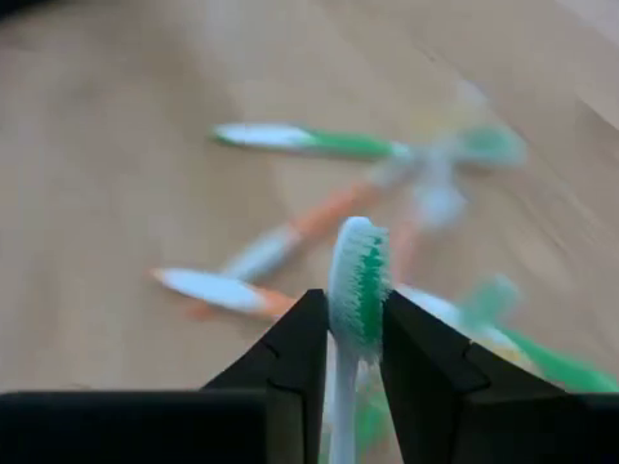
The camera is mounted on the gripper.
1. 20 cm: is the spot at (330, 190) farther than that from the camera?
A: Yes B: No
A
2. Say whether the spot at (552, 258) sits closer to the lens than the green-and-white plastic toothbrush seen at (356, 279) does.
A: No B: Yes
A
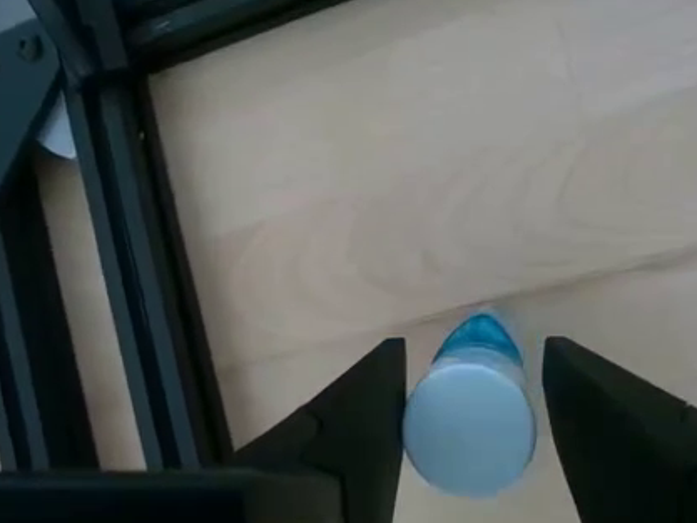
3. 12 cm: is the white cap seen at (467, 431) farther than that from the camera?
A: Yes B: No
B
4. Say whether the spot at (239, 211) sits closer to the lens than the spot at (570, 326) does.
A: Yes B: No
B
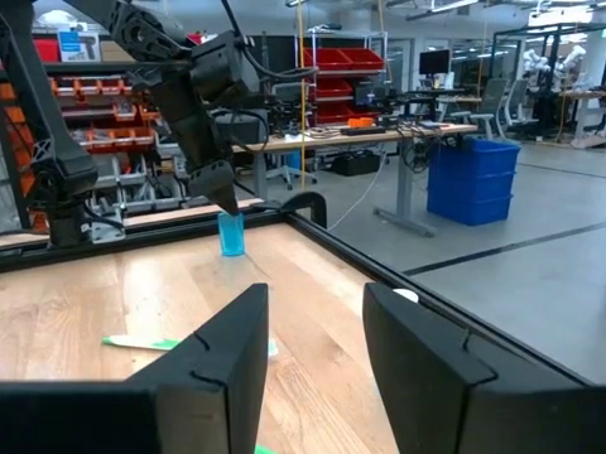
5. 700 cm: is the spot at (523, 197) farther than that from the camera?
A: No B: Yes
A
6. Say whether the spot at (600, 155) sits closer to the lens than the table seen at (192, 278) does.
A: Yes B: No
B
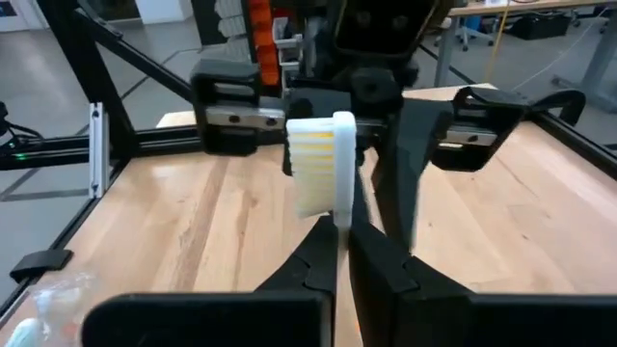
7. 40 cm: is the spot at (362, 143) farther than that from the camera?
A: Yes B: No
B
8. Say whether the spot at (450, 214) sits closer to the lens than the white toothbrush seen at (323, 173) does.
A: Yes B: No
B
